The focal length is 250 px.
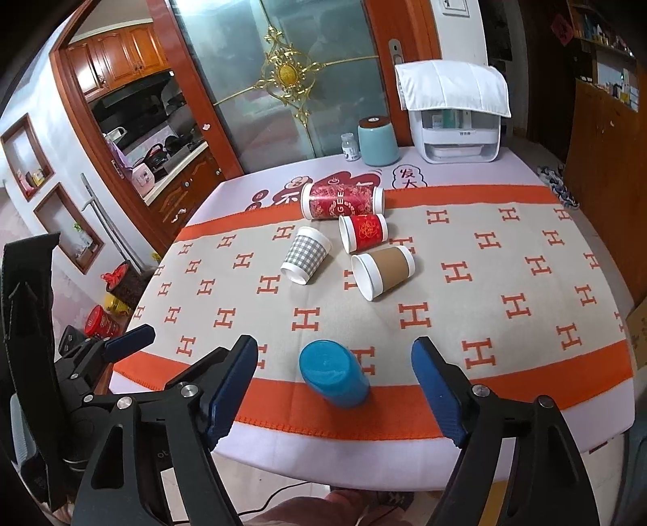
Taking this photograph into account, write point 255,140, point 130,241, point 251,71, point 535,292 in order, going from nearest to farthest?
point 535,292
point 251,71
point 255,140
point 130,241

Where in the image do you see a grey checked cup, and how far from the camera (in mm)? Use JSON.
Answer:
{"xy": [305, 254], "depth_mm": 421}

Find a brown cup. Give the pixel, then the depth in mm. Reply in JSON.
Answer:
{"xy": [382, 270], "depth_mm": 356}

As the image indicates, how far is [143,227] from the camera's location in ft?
3.801

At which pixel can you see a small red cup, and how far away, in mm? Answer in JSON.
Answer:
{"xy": [362, 232], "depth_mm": 428}

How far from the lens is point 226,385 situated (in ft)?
0.287

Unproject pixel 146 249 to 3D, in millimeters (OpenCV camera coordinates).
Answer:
(-1266, -188, 1328)

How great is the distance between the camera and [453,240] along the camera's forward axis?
0.430 m

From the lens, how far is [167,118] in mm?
1678

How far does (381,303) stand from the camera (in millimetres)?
388

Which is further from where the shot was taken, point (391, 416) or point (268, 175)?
point (268, 175)

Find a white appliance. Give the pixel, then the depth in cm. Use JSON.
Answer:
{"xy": [454, 113], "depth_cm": 49.9}

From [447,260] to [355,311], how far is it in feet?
0.610

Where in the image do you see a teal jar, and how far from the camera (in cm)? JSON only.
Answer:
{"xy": [378, 141], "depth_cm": 60.5}

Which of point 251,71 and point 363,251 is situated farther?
point 251,71

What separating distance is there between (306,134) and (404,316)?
29.17 inches

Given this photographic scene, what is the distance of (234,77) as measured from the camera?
598mm

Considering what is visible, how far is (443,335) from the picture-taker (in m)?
0.328

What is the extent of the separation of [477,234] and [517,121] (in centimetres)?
294.0

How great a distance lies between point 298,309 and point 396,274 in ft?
0.567

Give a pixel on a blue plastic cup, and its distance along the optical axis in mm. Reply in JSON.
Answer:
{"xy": [333, 372], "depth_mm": 238}

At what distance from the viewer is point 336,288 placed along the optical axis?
0.428 meters

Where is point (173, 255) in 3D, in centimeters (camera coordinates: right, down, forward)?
(-50.1, -6.8, 65.7)
